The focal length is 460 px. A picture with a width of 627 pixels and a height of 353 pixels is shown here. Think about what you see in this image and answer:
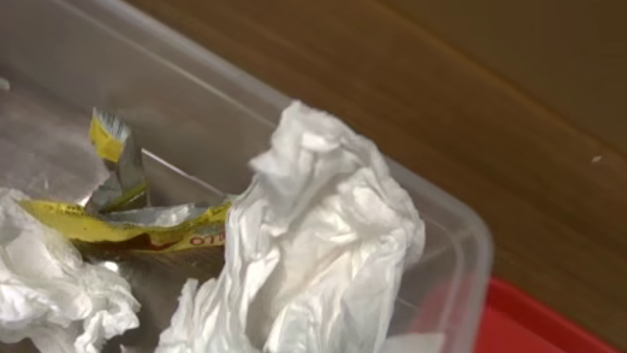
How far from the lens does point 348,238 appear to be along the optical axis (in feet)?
0.332

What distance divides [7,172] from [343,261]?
0.773ft

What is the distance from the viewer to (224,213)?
22.0 cm

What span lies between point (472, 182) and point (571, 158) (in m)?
0.101

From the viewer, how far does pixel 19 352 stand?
218 mm

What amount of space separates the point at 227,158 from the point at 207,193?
0.041 metres

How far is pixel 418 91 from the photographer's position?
355mm

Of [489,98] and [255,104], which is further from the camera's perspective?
[489,98]

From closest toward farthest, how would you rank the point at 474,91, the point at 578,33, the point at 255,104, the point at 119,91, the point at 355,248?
1. the point at 355,248
2. the point at 255,104
3. the point at 119,91
4. the point at 578,33
5. the point at 474,91

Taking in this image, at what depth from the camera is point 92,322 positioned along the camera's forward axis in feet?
0.670

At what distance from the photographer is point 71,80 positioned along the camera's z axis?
0.257m

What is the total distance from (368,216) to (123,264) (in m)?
0.188

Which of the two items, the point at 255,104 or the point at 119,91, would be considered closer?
the point at 255,104

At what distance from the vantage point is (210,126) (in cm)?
22.8

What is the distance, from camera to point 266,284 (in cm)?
10.0

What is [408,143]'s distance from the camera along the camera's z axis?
13.03 inches

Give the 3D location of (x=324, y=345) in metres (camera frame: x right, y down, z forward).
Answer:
(0.002, 0.032, 0.086)

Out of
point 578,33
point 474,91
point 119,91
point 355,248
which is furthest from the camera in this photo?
point 474,91

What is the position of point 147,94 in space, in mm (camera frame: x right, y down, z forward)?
(-81, -40, 231)

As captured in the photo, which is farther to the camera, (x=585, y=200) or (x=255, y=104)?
(x=585, y=200)

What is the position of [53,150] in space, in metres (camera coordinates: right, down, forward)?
(-0.148, -0.014, 0.267)

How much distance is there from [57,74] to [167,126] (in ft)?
0.235

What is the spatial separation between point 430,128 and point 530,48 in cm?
10.4
